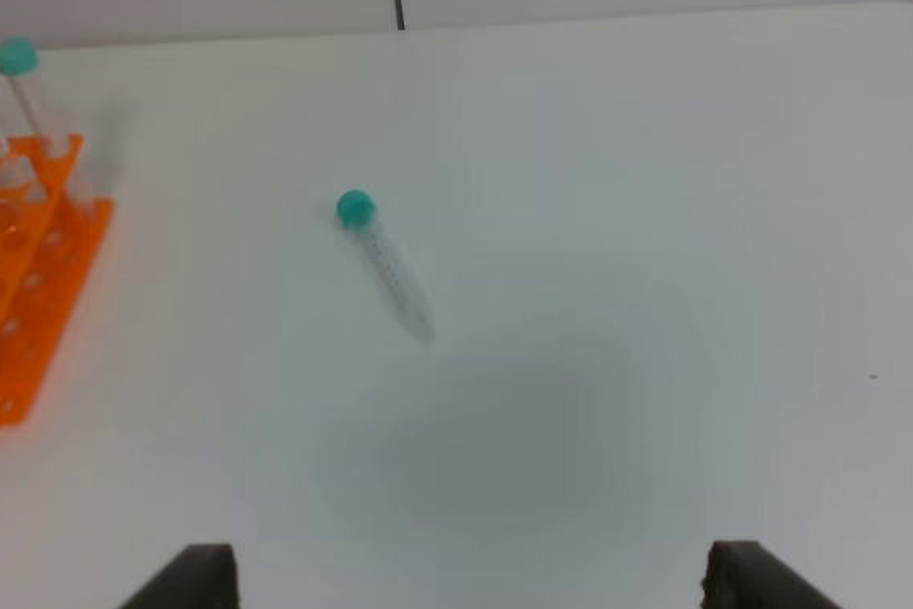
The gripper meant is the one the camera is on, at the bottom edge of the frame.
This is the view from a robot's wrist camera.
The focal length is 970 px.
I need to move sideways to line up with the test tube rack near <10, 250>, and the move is 210 mm left.
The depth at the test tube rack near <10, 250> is 499 mm.
